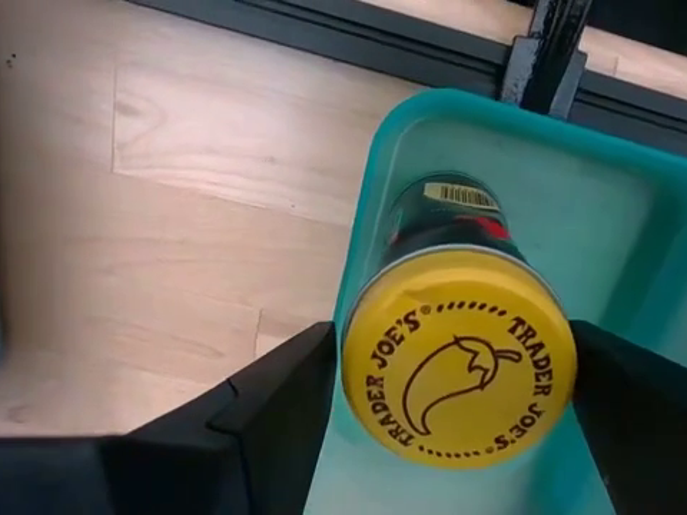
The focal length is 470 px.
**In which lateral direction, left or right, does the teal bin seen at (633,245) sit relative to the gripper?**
right

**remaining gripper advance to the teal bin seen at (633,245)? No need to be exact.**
9 centimeters

